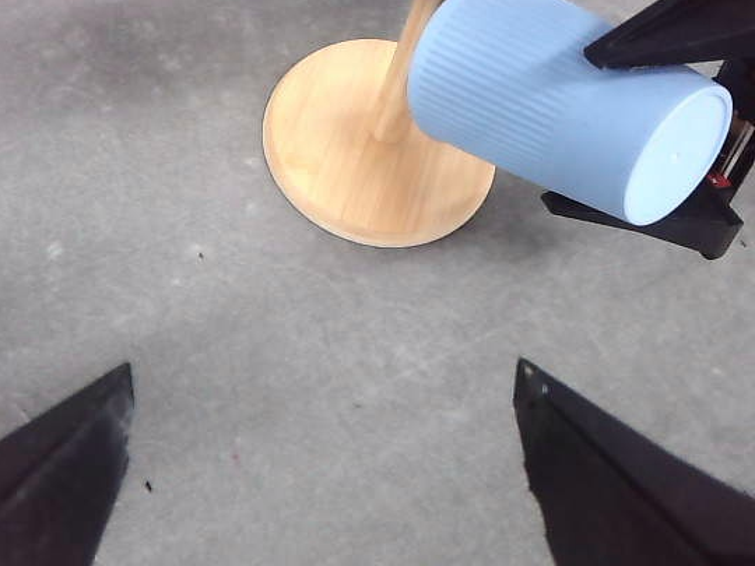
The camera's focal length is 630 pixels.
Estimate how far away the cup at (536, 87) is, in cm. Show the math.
Actual size ~ 12.7 cm
Opposite edges: (427, 29), (702, 177)
Size in pixels = sqrt((702 - 427)**2 + (177 - 29)**2) = 312 px
Distance from the camera = focal length * actual size / size in pixels = 630 * 12.7 / 312 = 25.6 cm
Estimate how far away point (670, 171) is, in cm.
24.2
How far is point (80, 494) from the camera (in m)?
0.100
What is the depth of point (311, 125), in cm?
40.4
